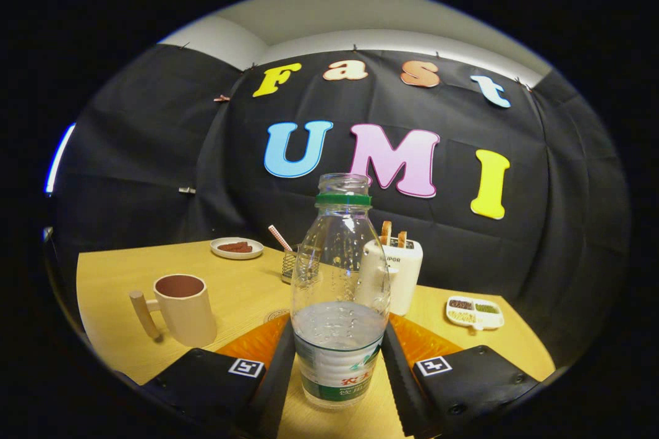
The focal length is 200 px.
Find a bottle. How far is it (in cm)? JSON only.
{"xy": [341, 292], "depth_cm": 9.8}
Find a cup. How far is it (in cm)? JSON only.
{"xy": [182, 302], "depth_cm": 18.4}
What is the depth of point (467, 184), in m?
0.607
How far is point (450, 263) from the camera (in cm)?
64.2
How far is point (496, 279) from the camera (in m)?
0.586
